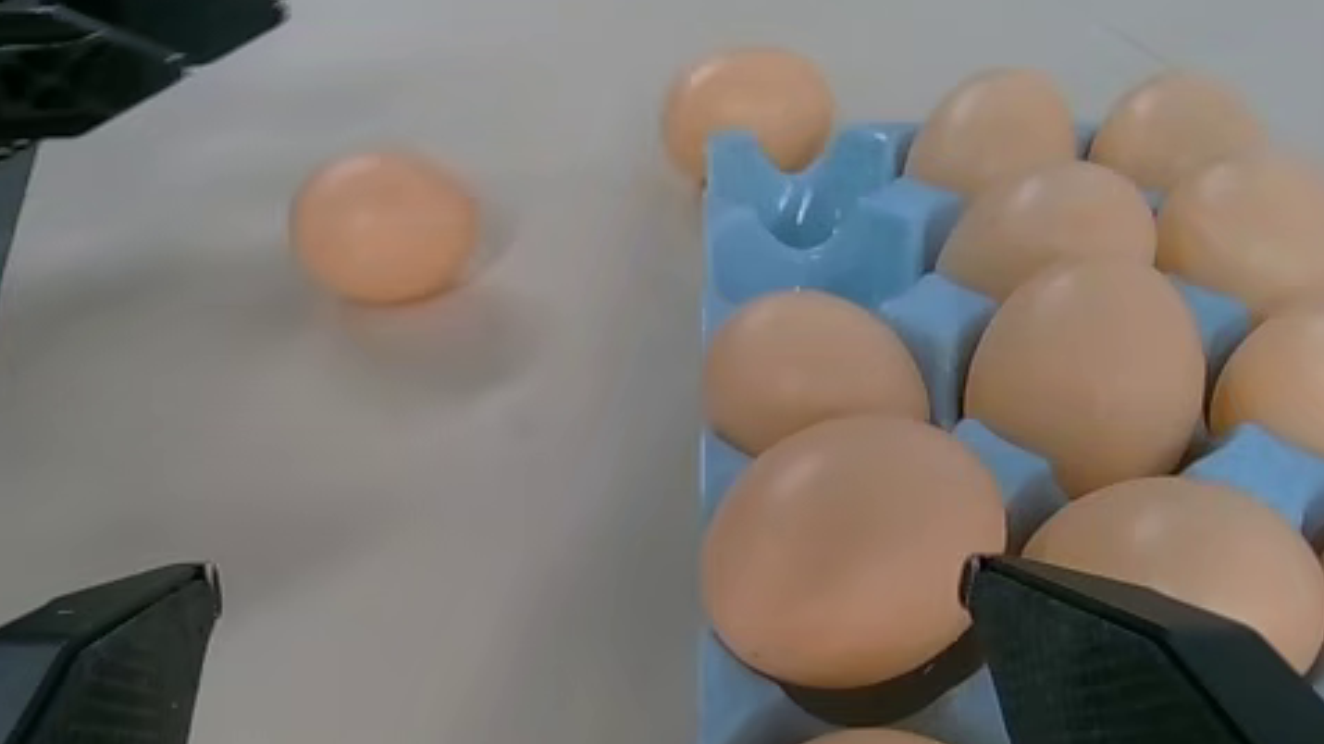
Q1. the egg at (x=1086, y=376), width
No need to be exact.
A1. 4 cm

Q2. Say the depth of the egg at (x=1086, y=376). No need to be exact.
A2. 20 cm

